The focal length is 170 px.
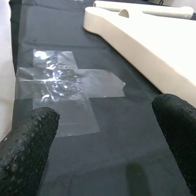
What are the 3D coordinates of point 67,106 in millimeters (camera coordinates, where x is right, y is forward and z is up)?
(-33, 181, -9)

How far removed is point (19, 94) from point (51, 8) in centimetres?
32.8

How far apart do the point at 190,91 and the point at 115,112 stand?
0.09m

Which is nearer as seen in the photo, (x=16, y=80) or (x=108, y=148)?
(x=108, y=148)

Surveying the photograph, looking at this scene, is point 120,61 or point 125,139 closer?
point 125,139

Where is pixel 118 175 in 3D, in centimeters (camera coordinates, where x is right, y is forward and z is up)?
(1.7, 13.5, -6.4)

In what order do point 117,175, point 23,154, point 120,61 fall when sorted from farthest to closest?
1. point 120,61
2. point 117,175
3. point 23,154

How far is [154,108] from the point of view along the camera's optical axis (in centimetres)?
10.5

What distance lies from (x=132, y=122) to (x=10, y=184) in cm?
14.4

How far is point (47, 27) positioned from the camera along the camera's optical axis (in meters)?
0.32

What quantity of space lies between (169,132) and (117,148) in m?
0.07

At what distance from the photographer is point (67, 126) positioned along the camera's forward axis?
0.16 meters

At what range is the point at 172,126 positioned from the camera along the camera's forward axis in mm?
84

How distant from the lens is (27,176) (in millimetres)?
65

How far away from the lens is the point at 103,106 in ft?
0.63

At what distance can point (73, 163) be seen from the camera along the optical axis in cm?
13.4

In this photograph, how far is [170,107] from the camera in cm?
8.6
